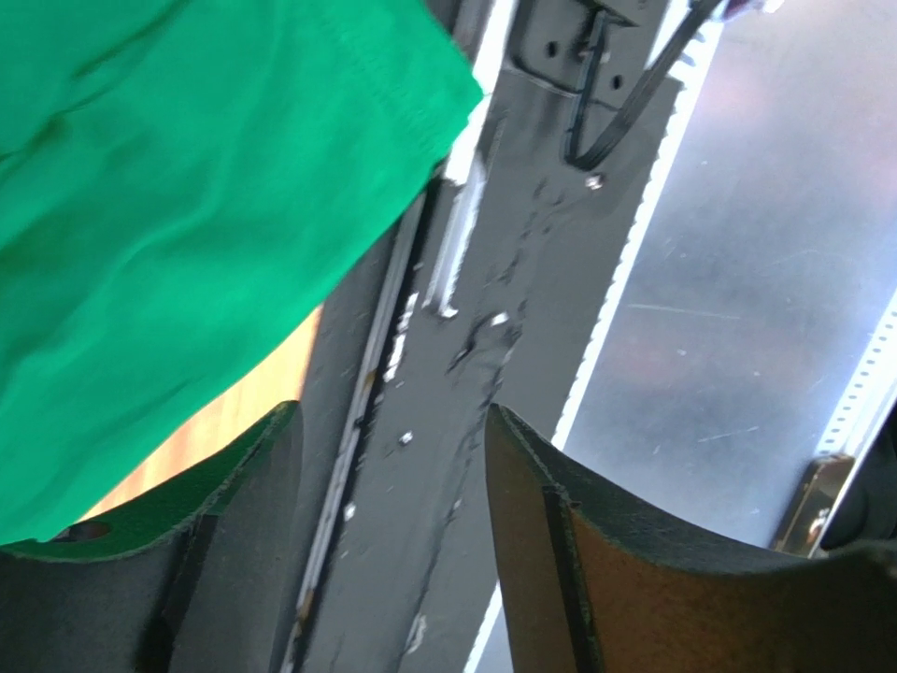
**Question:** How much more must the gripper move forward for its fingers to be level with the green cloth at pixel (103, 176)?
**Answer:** Approximately 2.7 in.

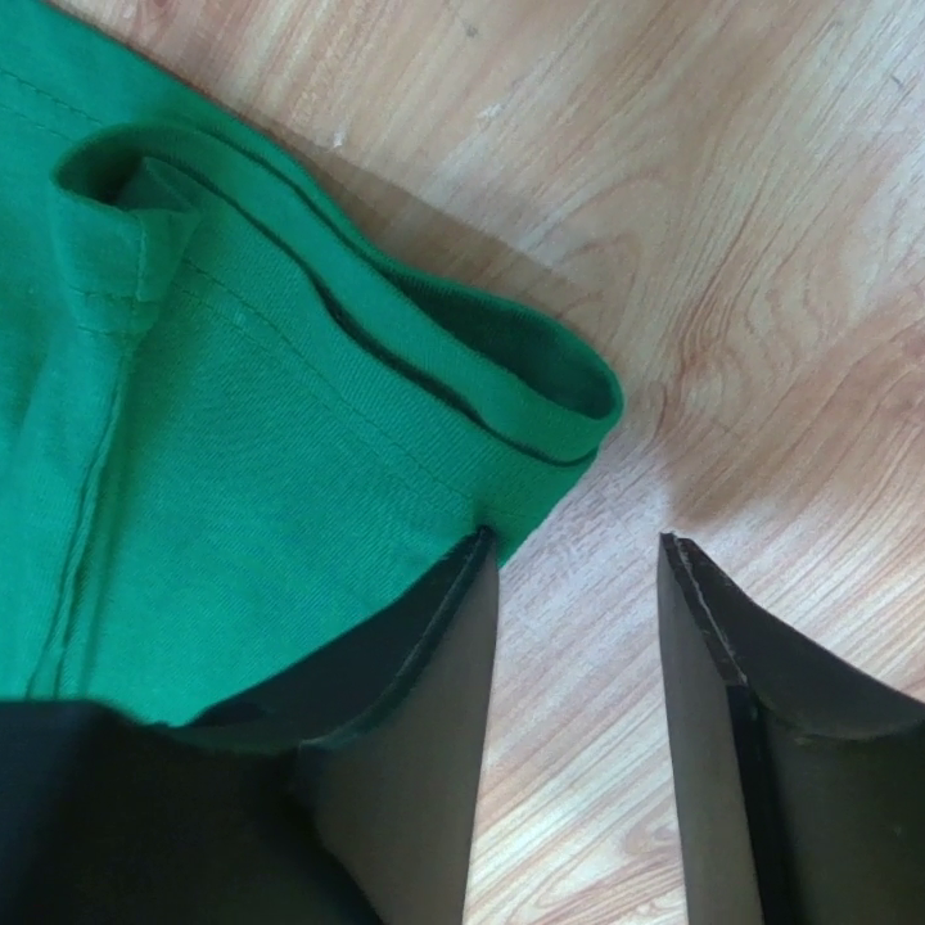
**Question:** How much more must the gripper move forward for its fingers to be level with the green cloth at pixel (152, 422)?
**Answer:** Approximately 1.1 in.

